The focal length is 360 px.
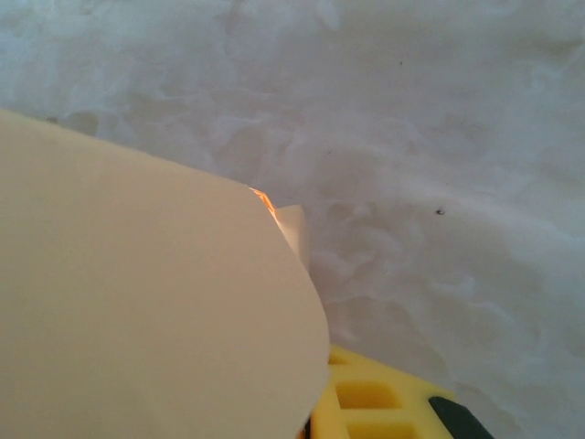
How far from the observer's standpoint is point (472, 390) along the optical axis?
0.106 m

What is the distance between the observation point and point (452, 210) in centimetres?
11.9

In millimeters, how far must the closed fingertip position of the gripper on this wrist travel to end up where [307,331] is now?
24

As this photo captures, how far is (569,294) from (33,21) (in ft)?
1.007

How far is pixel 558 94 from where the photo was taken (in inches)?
4.56

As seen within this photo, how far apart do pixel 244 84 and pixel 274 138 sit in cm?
3.2

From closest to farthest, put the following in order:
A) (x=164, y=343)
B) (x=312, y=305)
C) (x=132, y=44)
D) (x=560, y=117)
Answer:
(x=164, y=343) < (x=312, y=305) < (x=560, y=117) < (x=132, y=44)

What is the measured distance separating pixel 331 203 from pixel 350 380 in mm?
74

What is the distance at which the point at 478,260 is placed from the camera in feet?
0.371

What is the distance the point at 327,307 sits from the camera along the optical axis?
125 millimetres

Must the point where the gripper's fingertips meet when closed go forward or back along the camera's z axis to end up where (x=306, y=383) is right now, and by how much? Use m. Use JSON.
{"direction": "back", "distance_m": 0.025}

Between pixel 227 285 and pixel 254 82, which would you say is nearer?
pixel 227 285

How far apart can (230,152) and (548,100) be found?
0.382ft

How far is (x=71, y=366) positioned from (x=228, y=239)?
1.26 inches

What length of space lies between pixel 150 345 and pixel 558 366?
11.0 centimetres

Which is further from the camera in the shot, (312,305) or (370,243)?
(370,243)

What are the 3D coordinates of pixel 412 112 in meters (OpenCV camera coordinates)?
(0.044, -0.040, 0.130)

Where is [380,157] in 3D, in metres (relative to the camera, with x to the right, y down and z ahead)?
(0.032, -0.024, 0.131)

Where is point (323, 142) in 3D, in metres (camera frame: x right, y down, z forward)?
(0.012, -0.031, 0.140)

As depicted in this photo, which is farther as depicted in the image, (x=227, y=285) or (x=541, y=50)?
(x=541, y=50)

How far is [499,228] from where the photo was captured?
11.3 cm

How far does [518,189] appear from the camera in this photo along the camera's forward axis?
114 mm

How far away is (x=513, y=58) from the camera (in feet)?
0.403

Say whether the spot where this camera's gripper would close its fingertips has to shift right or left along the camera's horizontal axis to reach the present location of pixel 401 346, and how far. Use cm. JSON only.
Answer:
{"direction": "right", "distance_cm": 3.4}

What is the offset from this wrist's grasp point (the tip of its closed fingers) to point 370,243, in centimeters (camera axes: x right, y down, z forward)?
(2.6, -2.8, 3.2)

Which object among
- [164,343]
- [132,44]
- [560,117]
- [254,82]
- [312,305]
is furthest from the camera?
[132,44]

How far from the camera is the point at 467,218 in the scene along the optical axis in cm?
11.7
